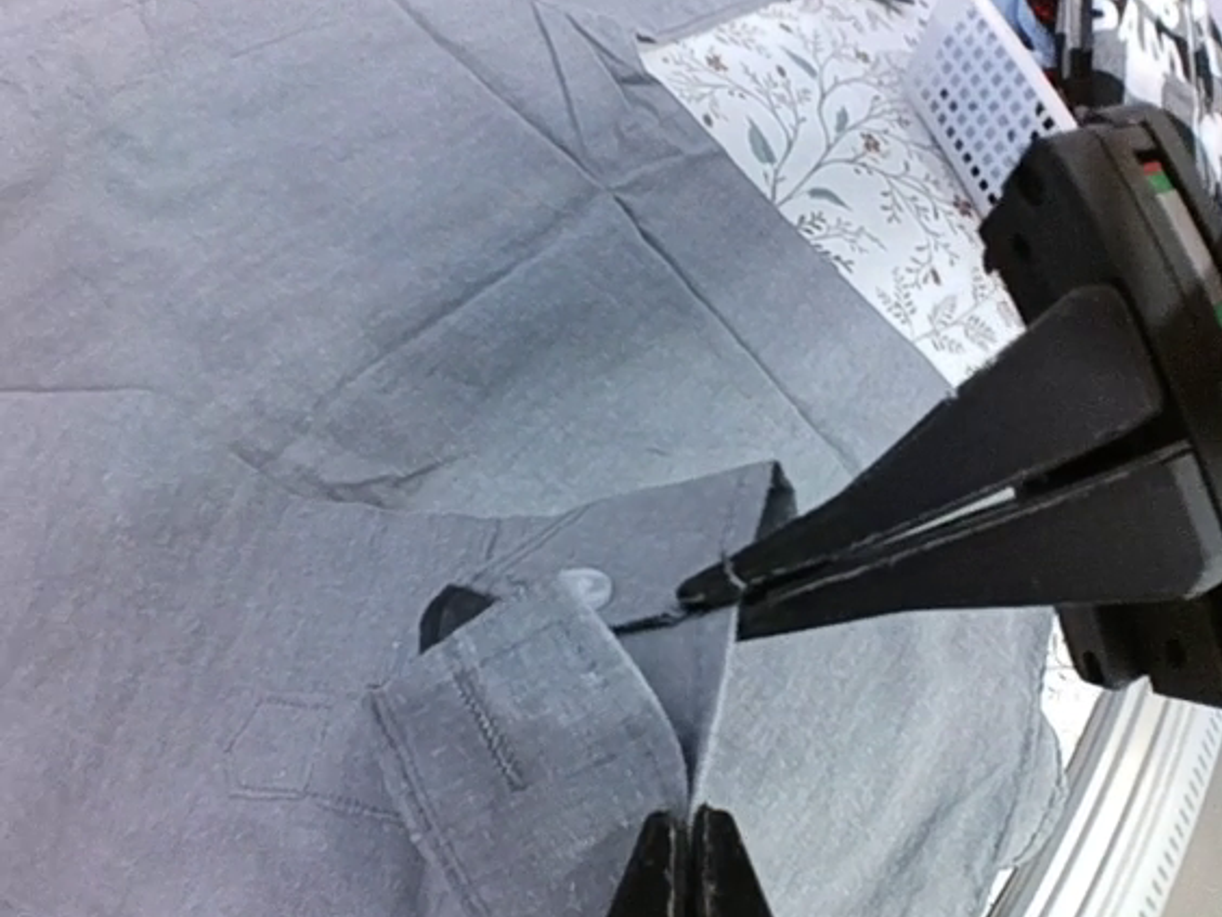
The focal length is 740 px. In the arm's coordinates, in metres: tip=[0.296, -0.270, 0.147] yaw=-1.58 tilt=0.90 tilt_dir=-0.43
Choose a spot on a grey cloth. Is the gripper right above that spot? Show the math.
Grey cloth: at (378, 215)
Spot straight below the gripper: (485, 769)
Offset right in the image ≈ -0.060 m
Offset up in the image ≈ 0.191 m
Image right, in the arm's axes = (cos(yaw), sin(yaw)) = (cos(-1.58), sin(-1.58)) = (-0.009, -1.000)
Image up, in the arm's axes = (-sin(yaw), cos(yaw)) = (1.000, -0.009)
Move = offset right × image right + offset up × image up = -0.060 × (-0.009, -1.000) + 0.191 × (1.000, -0.009) = (0.192, 0.058) m
Goal = tip + move = (0.296, -0.270) + (0.192, 0.058) = (0.488, -0.212) m
Length of the move = √(0.192² + 0.058²) = 0.201 m
Lined up (within 0.02 m)? 0.201 ≥ 0.02, so no
